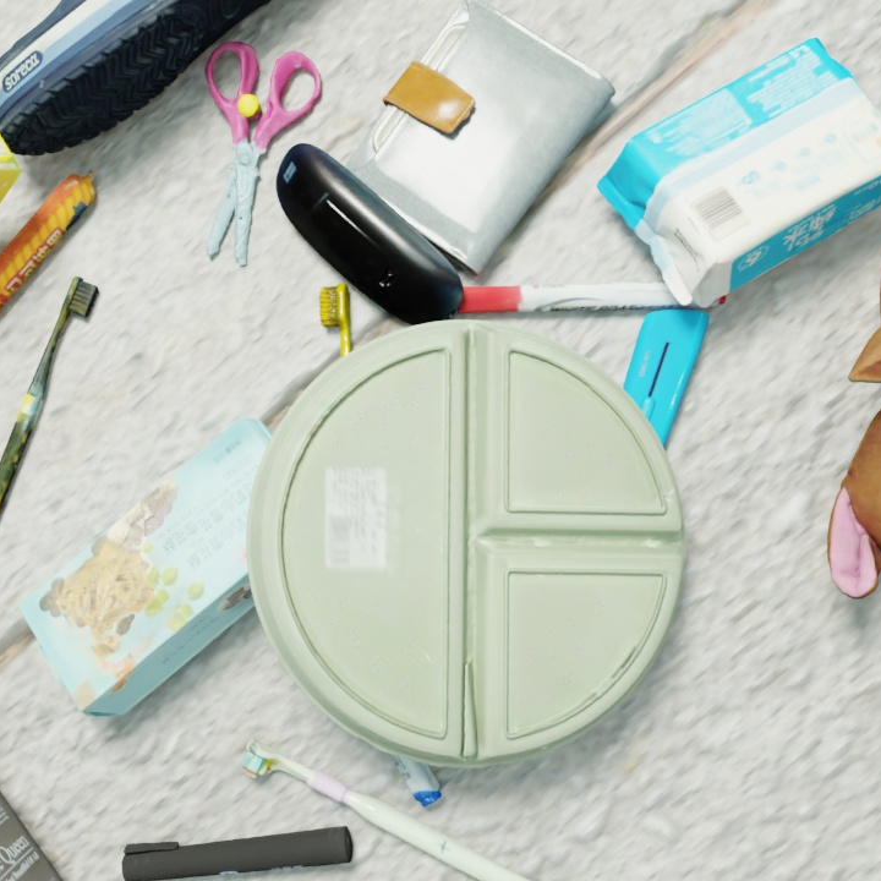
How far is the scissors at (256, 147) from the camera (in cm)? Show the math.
Edges: (296, 51), (242, 266)
Physical span across the line of sight ≈ 13.2 cm
Span in pixels = √((296 - 242)² + (266 - 51)²) = 222 px
Focal length ≈ 1120 px
Distance = focal length · physical span / span in pixels = 1120 · 13.2 / 222 = 66.6 cm
